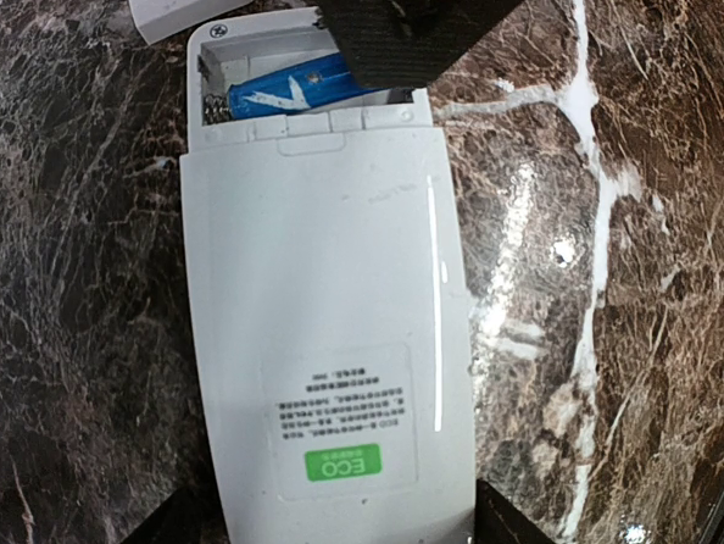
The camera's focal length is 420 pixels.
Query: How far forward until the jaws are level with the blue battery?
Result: about 2.6cm
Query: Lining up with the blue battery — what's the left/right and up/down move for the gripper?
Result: 0.4cm left; 9.3cm up
